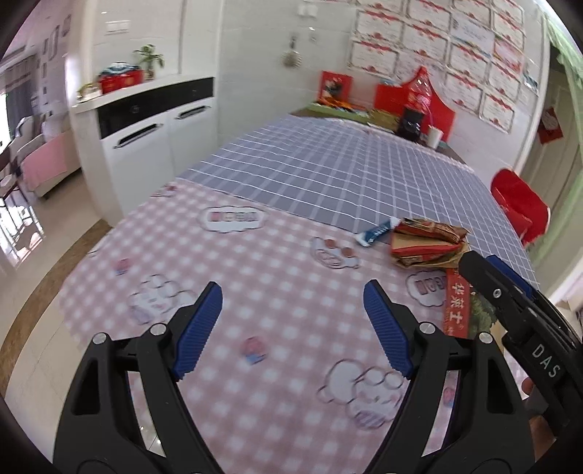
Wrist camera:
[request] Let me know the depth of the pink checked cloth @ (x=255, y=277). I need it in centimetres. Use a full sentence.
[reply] From the look of it, the pink checked cloth @ (x=255, y=277) is 24.4 cm from the camera.
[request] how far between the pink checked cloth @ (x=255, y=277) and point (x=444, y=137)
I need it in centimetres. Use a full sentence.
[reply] Going straight from the pink checked cloth @ (x=255, y=277) to point (x=444, y=137) covers 113.0 cm.
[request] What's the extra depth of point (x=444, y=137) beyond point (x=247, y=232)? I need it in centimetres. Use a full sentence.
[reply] Seen from the camera, point (x=444, y=137) lies further off than point (x=247, y=232) by about 58.0 cm.
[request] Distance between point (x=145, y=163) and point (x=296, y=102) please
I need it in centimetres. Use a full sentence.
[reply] The direct distance between point (x=145, y=163) and point (x=296, y=102) works out to 92.8 cm.
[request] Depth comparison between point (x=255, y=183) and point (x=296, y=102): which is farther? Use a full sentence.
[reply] Between point (x=255, y=183) and point (x=296, y=102), the greater distance from the camera belongs to point (x=296, y=102).
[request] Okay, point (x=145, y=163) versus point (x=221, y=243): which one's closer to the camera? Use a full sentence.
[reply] Comparing point (x=145, y=163) with point (x=221, y=243), the nearer to the camera is point (x=221, y=243).
